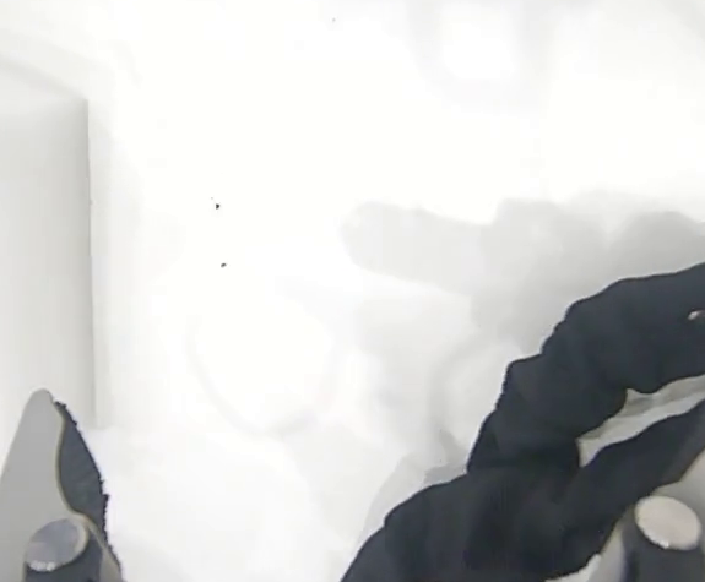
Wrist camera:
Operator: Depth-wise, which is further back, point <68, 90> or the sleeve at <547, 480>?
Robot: Point <68, 90>.
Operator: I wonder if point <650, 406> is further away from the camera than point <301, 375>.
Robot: Nope.
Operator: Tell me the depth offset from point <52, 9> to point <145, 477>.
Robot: 8.0 cm.
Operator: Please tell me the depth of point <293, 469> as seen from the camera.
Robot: 22.7 cm.
